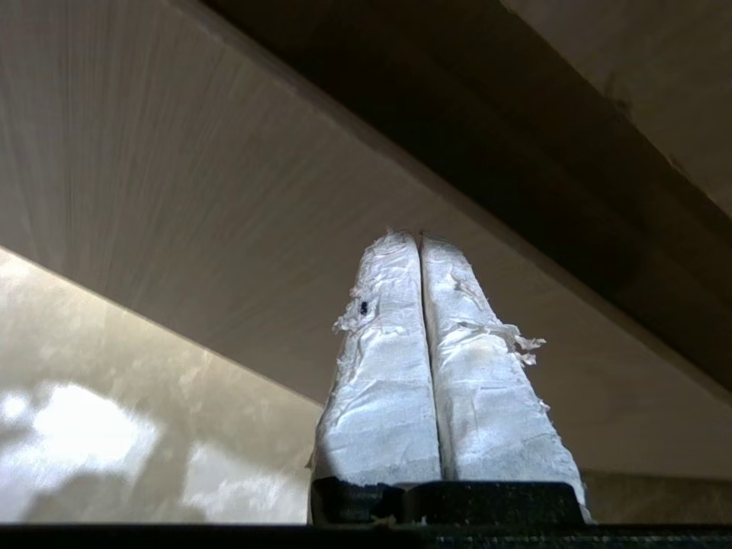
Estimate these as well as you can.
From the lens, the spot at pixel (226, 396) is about 483 mm away.
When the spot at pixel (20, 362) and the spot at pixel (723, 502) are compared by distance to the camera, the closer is the spot at pixel (723, 502).
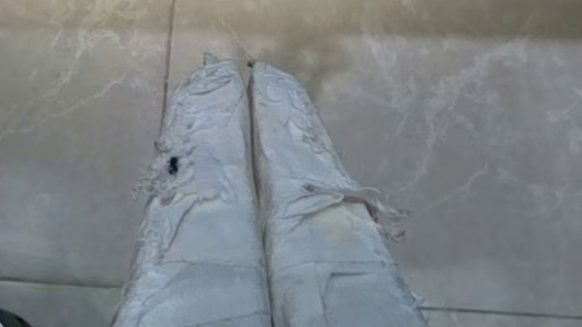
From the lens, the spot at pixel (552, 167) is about 804 mm away.
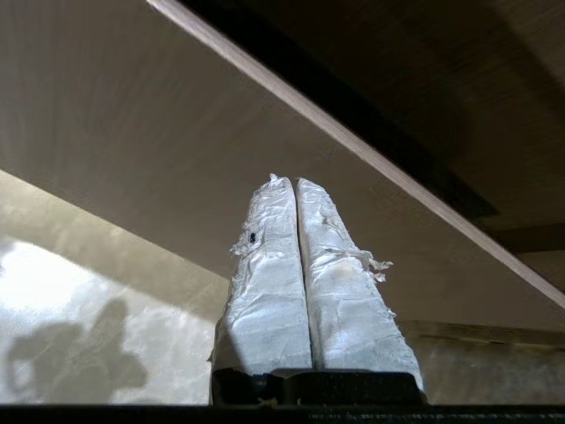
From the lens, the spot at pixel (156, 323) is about 473 mm away.
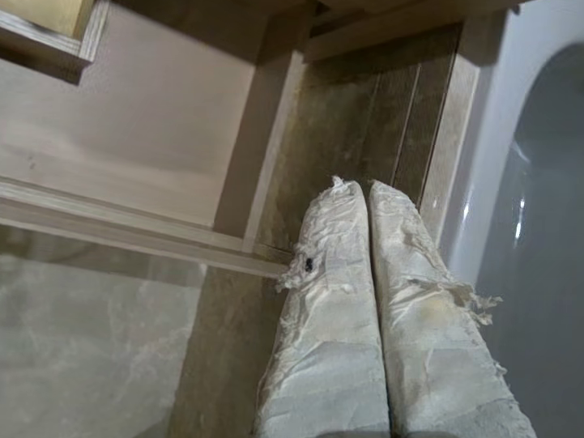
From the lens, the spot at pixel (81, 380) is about 989 mm away.
